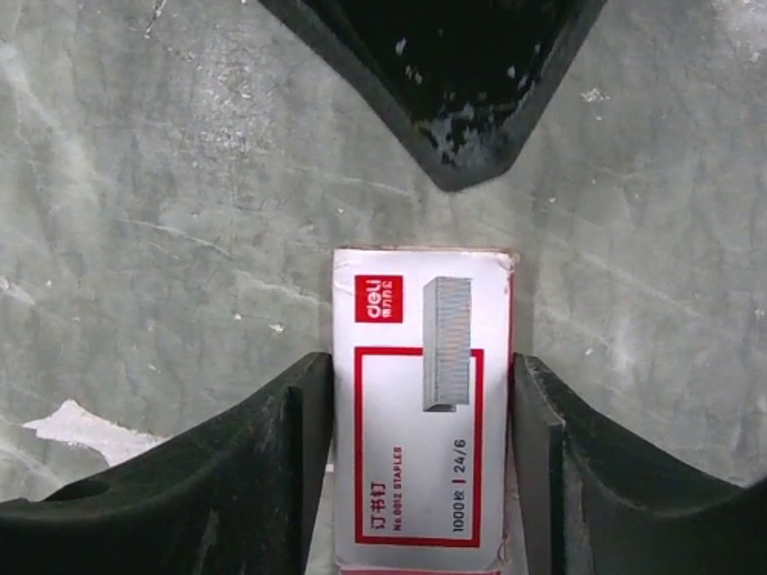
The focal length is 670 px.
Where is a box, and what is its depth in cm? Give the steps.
Location: (421, 299)
Opposite edges: (420, 573), (425, 247)
Size in the image = √((425 - 420)² + (573 - 247)²) = 326 px
True size ≈ 7.0 cm
Distance = focal length · true size / size in the image = 670 · 7.0 / 326 = 14.4 cm
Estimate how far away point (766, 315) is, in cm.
15.0
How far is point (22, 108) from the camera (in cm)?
15.2
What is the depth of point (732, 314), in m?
0.15
